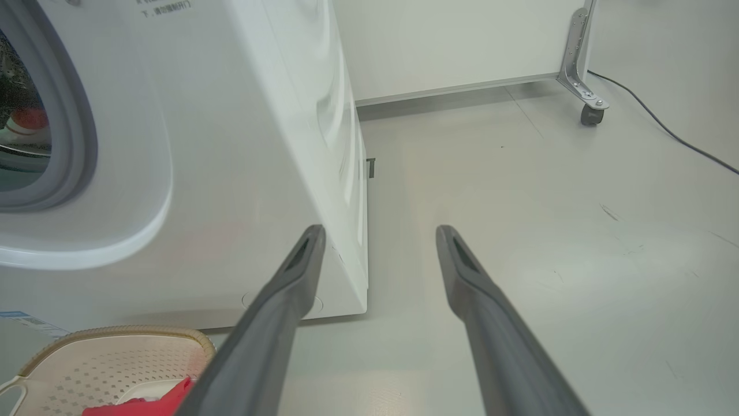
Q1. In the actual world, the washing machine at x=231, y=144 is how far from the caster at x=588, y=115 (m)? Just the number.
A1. 0.806

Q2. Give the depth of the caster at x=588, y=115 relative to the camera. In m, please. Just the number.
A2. 0.670

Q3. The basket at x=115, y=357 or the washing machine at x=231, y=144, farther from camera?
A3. basket

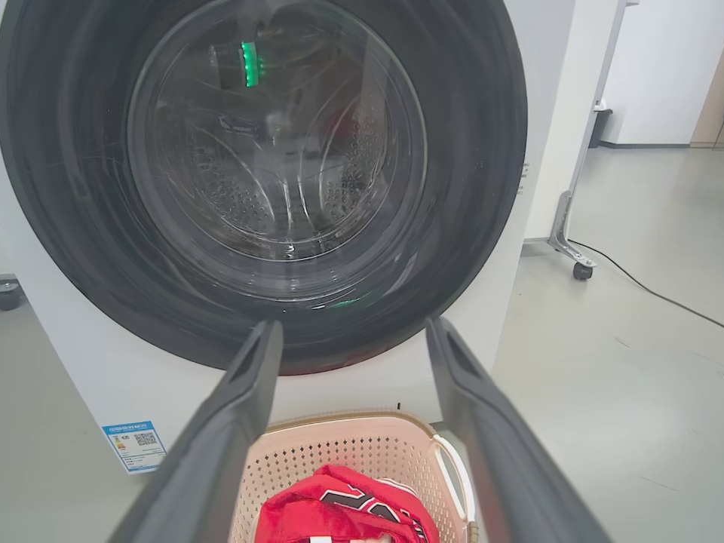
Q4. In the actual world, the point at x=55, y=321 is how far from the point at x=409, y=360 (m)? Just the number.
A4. 0.440

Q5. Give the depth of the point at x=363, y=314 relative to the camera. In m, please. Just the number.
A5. 0.429

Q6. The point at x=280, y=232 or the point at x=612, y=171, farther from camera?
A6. point at x=612, y=171

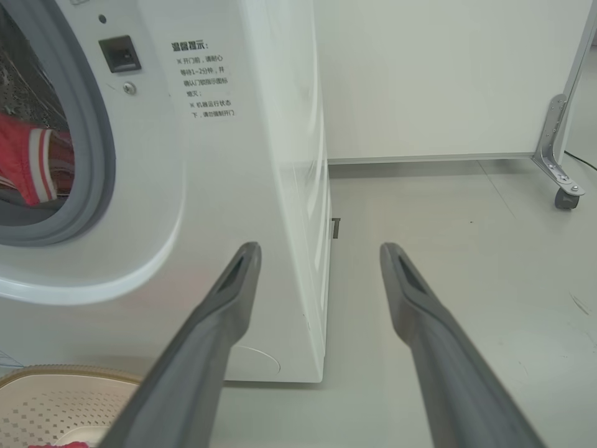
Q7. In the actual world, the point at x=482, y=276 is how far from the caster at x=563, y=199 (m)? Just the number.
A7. 0.329

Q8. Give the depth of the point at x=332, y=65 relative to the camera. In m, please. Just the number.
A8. 0.721

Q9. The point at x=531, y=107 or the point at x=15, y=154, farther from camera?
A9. point at x=531, y=107

